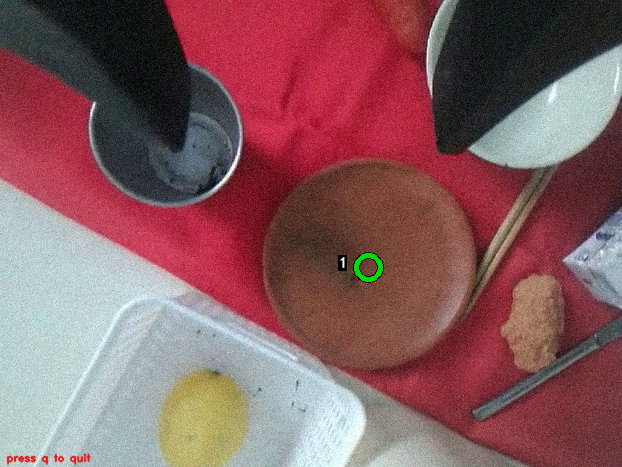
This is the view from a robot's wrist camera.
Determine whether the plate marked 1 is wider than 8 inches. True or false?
false

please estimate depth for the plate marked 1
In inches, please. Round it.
approx. 13 inches

